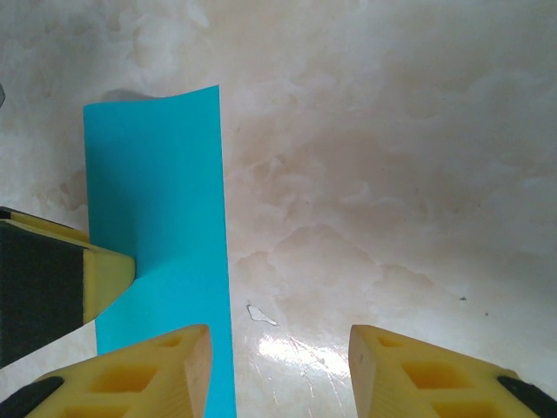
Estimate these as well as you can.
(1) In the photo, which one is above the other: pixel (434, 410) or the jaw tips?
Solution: The jaw tips
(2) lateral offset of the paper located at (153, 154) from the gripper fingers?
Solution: Left 7 cm
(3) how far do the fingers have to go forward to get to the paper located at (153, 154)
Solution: 12 cm
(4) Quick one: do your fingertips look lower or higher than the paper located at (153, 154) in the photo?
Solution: Lower
